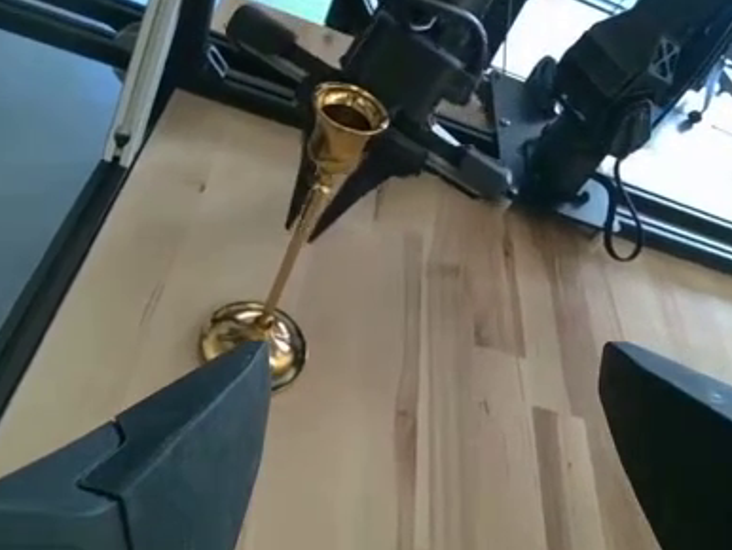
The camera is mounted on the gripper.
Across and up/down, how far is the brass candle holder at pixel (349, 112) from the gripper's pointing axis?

left: 1.1 inches; up: 0.9 inches

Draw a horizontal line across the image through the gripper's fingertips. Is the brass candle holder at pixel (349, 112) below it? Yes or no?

no

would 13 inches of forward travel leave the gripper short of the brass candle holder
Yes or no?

no

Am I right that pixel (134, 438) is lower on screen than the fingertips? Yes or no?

yes

